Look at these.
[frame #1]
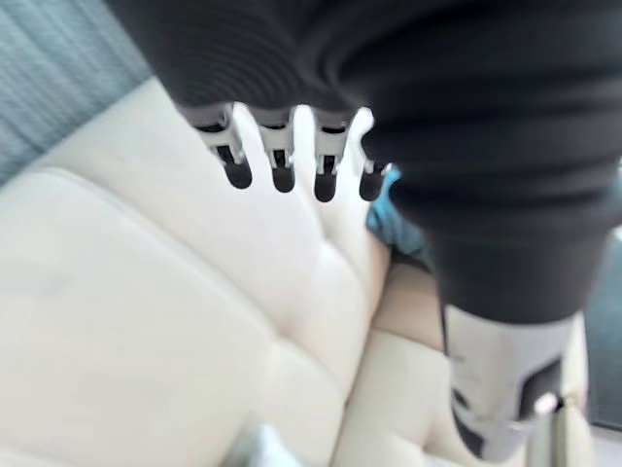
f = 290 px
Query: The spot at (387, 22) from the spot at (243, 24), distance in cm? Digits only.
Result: 3
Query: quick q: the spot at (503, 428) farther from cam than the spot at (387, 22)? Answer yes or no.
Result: Yes
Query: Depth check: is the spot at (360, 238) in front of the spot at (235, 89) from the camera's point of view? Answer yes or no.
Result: No
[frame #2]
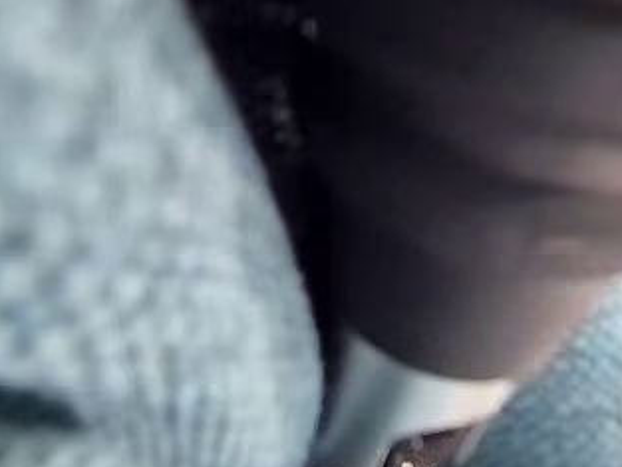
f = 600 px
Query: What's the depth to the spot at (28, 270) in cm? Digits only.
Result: 4
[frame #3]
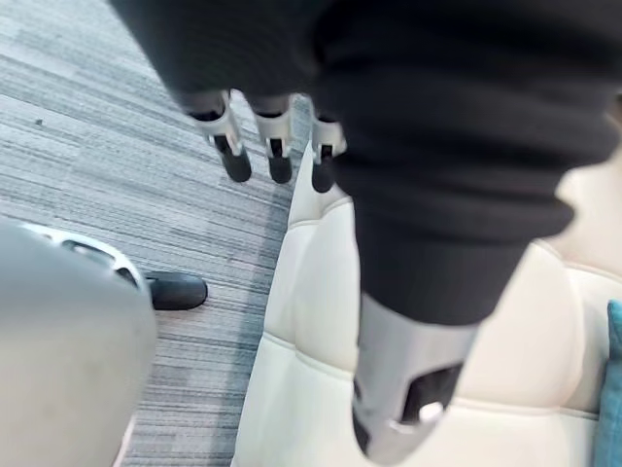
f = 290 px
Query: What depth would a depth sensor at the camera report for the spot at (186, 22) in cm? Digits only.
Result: 5
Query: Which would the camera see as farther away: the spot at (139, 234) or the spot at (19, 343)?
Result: spot at (139, 234)
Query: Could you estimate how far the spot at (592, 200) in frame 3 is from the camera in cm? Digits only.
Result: 45
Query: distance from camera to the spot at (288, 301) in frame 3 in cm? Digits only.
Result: 41
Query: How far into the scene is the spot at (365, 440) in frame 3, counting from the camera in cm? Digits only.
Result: 8
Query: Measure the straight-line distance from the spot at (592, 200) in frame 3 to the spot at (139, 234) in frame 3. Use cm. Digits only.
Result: 75
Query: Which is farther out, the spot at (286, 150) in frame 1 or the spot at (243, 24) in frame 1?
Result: spot at (286, 150) in frame 1
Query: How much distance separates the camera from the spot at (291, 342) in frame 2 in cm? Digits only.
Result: 7
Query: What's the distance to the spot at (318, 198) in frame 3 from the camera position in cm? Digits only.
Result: 40
